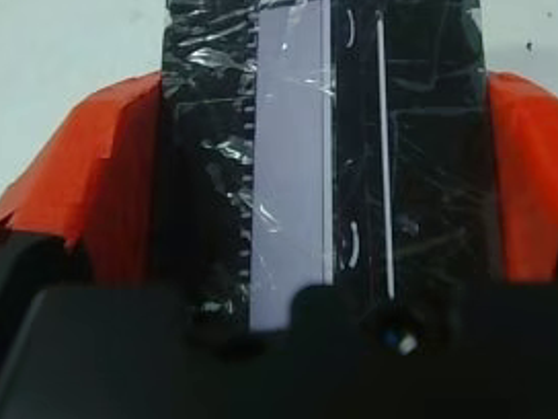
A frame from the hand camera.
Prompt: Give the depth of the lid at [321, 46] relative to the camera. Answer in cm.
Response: 11.2 cm

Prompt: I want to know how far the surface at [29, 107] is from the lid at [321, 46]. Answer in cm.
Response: 12.3 cm

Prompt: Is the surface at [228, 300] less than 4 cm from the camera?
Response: no

